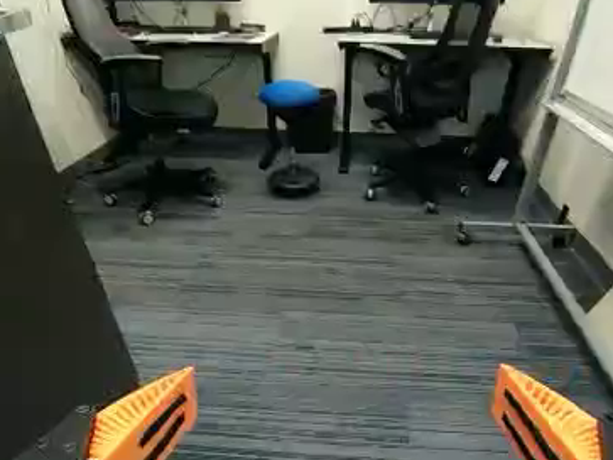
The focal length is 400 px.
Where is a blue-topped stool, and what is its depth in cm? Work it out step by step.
Position in the image: (306, 107)
Endpoints: (298, 82), (298, 197)
Size in the image = 197 - 82 = 115 px
True size ~ 61.3 cm
Depth = focal length * true size / size in the image = 400 * 61.3 / 115 = 213.2 cm
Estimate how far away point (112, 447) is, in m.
0.127
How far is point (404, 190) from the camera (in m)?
2.537
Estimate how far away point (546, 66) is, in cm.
241.9
